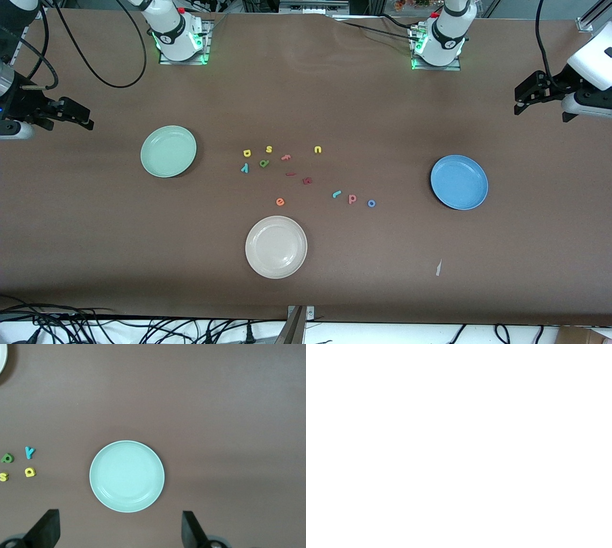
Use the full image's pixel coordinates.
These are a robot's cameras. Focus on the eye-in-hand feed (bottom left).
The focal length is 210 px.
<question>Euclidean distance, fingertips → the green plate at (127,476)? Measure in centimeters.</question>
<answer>Approx. 40.6cm.</answer>
